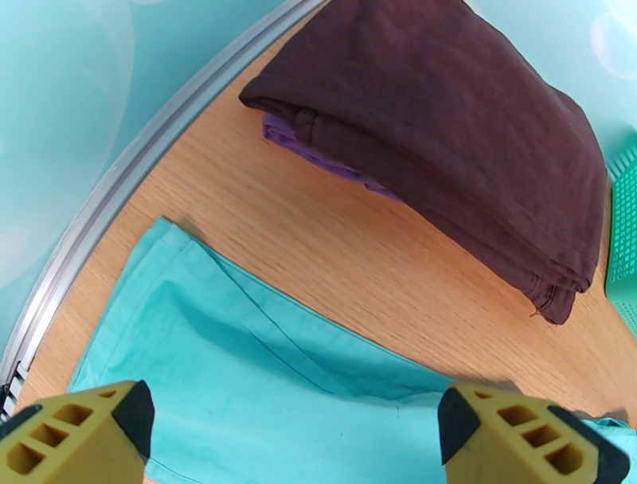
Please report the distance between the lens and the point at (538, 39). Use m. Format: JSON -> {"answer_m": 0.289}
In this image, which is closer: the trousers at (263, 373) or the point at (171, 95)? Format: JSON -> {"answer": "trousers at (263, 373)"}
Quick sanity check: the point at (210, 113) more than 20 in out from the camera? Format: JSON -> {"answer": false}
